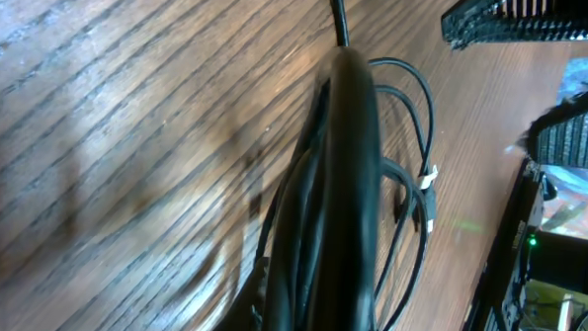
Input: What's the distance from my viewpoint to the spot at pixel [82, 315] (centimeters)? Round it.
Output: Approximately 10 centimeters.
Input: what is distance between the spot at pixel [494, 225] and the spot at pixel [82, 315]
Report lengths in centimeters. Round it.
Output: Close to 45 centimeters.
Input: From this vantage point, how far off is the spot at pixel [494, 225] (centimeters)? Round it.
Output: Approximately 41 centimeters.
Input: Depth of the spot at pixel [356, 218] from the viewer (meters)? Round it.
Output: The camera is 0.05 meters from the spot at pixel [356, 218].
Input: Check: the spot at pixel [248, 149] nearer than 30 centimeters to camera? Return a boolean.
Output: true
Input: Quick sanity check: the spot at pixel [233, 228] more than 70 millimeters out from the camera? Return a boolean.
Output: true
